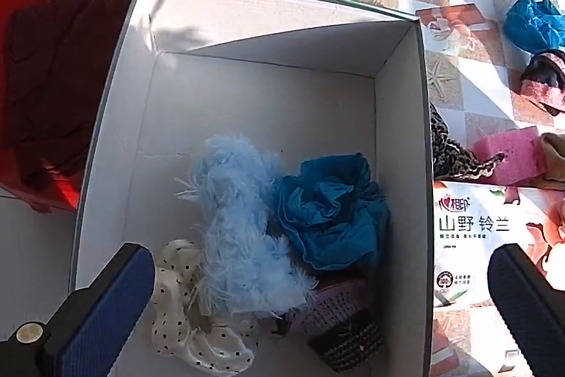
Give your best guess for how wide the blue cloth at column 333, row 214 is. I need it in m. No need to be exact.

0.08m.

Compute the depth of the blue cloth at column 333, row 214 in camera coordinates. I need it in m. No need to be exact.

0.26m.

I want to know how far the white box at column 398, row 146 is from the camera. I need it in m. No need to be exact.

0.29m.

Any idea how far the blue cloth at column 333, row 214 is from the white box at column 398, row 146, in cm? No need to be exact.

7cm.

